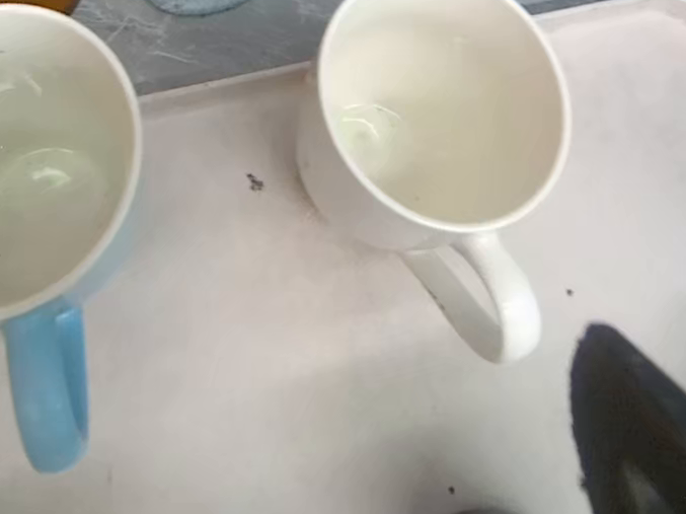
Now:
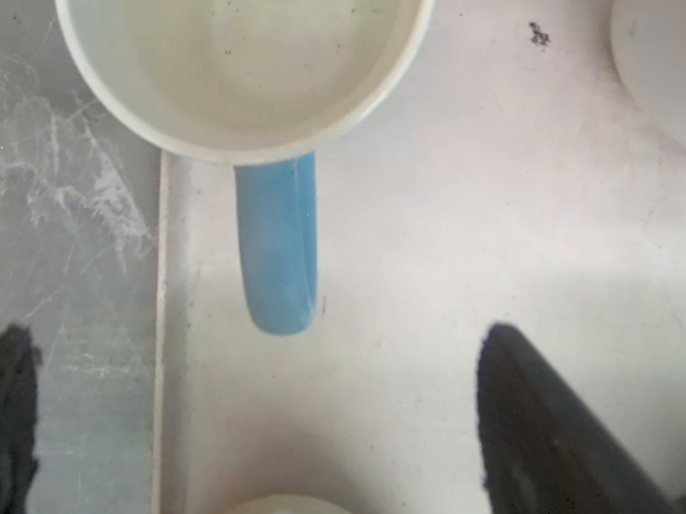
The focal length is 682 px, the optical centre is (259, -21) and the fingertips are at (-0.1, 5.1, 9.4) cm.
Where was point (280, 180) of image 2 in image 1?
[44, 327]
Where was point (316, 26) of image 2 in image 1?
[77, 214]
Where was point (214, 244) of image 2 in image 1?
out of view
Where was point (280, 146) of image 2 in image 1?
[40, 293]
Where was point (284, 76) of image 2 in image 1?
[48, 261]
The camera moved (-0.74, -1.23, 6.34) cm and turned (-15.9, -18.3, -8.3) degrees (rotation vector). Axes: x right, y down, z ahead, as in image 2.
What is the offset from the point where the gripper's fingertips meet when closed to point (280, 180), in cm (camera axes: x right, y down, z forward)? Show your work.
In image 1: (44, 327)
Lens distortion: small, but non-square pixels can throw off triangulation
Depth by eye ≈ 14.3 cm
Right of the camera ≈ 0.4 cm
Down from the camera ≈ 3.9 cm
Offset = (right, down, depth) - fingertips = (0.4, 3.9, 14.3) - (-0.1, 5.1, 9.4) = (0.5, -1.2, 4.9) cm
Between the fingers? no
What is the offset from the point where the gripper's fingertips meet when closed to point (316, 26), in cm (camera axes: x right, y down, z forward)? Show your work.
In image 1: (77, 214)
Lens distortion: small
With the camera's turn undone = (77, 214) rotated by (15.9, 18.3, 8.3) degrees = (287, 0)
Shift in x = 287 - 316 = -29 px
Pixels from centre = 287 - 259 = 28 px
Depth = (focal length × move right - pixels from centre × move ahead) / shift = (682 × (-0.74) - 28 × 6.34) / (-29) = (-504.68 - 177.52) / (-29) = -682.2 / (-29) = 23.5 cm
Right of the camera = (x - centre x) × depth / focal length = (316 - 259) × 23.5 / 682 = 2.0 cm
Down from the camera = (y - centre y) × depth / focal length = (26 - (-21)) × 23.5 / 682 = 1.6 cm
Offset = (right, down, depth) - fingertips = (2.0, 1.6, 23.5) - (-0.1, 5.1, 9.4) = (2.1, -3.5, 14.1) cm
Between the fingers? no
